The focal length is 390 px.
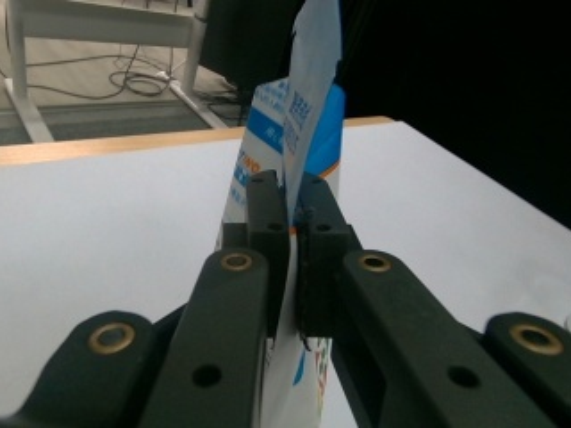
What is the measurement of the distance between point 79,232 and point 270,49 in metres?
1.753

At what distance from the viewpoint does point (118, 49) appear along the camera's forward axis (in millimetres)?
2139

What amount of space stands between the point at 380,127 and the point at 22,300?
1.733 feet

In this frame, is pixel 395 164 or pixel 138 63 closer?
pixel 395 164

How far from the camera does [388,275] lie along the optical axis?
0.074 metres

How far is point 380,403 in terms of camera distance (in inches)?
2.52

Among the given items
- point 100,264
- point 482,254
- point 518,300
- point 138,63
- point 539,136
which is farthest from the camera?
point 138,63

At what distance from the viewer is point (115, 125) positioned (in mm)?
1545

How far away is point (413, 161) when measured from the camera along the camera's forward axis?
1.774 feet

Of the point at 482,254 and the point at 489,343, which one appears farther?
the point at 482,254

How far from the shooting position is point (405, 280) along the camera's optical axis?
7.3 cm

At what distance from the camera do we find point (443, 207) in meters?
0.460

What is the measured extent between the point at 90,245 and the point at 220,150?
0.179 m

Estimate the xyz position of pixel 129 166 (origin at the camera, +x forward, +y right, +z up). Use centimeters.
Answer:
(31.8, -13.2, 4.0)

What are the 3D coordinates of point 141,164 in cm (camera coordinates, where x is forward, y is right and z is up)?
(32.6, -12.4, 4.2)

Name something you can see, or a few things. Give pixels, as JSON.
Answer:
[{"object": "pouch", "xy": [307, 107]}]

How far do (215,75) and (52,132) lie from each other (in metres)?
1.149

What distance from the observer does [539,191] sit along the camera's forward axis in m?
1.212
